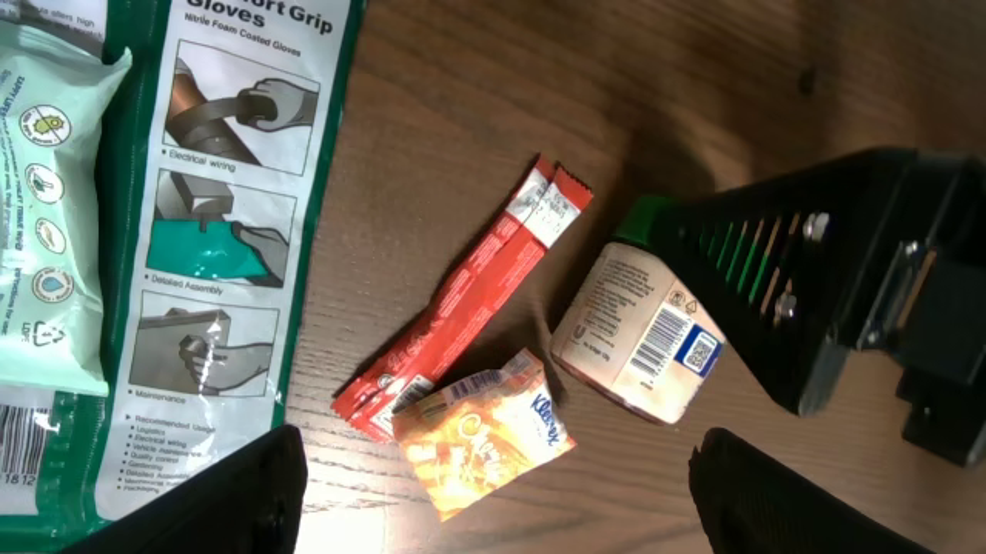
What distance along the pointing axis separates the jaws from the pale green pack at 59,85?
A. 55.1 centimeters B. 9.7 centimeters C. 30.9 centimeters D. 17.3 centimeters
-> B.
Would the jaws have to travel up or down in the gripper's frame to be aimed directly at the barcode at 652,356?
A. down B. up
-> A.
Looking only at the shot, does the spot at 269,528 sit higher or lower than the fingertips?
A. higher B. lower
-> B.
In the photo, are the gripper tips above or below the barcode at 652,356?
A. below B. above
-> A.
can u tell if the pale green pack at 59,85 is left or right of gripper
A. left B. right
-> A.
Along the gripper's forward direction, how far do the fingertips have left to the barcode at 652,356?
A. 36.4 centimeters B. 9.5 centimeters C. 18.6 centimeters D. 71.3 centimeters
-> B.
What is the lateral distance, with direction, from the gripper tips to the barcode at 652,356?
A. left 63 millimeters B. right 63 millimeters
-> B.
